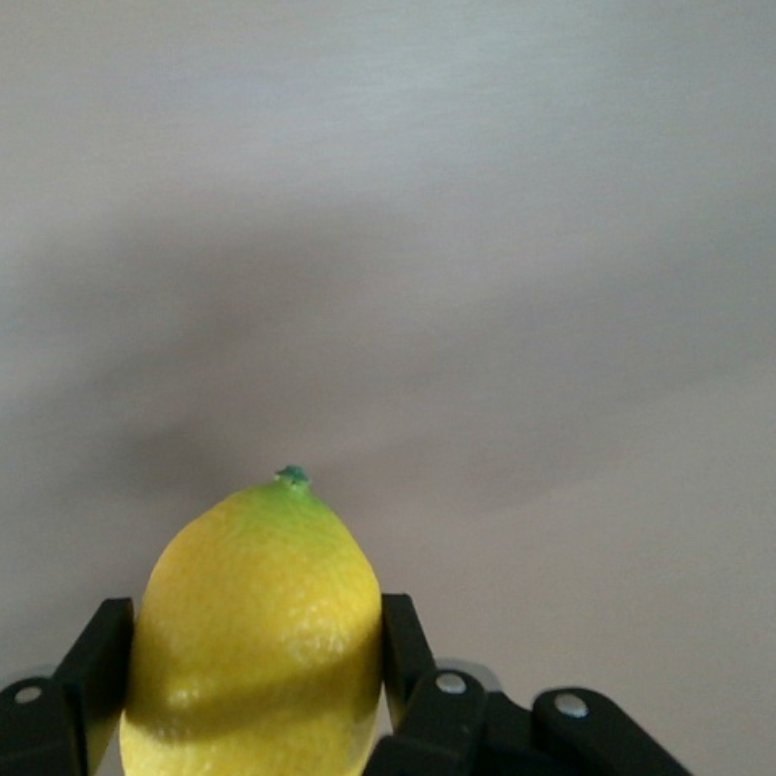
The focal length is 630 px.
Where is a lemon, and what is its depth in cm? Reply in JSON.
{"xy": [256, 658], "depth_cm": 12.4}
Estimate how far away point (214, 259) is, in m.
0.245
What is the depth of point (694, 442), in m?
0.267
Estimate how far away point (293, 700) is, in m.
0.123
